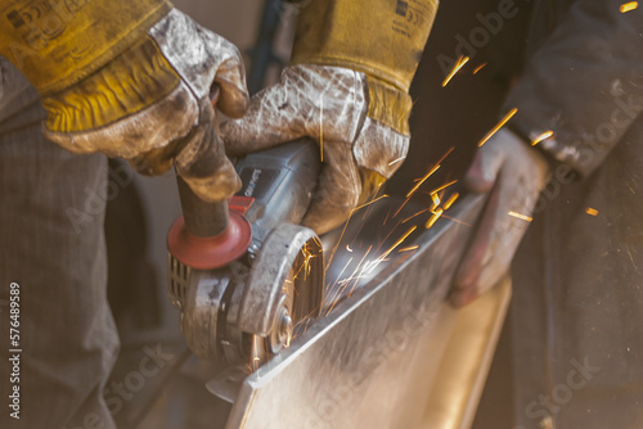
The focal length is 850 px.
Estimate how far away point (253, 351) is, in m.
0.667
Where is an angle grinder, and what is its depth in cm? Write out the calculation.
Location: (250, 258)
Opposite edges: (216, 358), (288, 143)
Span in pixels = sqrt((288 - 216)**2 + (358 - 143)**2) = 227 px
Real span ~ 18.0 cm
Distance from the camera = focal length * real span / span in pixels = 850 * 18.0 / 227 = 67.4 cm
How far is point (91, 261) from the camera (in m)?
0.830
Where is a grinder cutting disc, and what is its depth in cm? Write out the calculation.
Location: (282, 289)
Opposite edges: (256, 364), (304, 227)
Span in pixels = sqrt((304 - 256)**2 + (364 - 227)**2) = 145 px
Real span ~ 11.3 cm
Distance from the camera = focal length * real span / span in pixels = 850 * 11.3 / 145 = 66.2 cm
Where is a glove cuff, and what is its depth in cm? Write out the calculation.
Location: (113, 90)
Opposite edges: (45, 125), (169, 63)
Span in pixels = sqrt((169 - 45)**2 + (125 - 63)**2) = 139 px
Real span ~ 9.7 cm
Distance from the camera = focal length * real span / span in pixels = 850 * 9.7 / 139 = 59.3 cm
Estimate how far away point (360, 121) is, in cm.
80.1
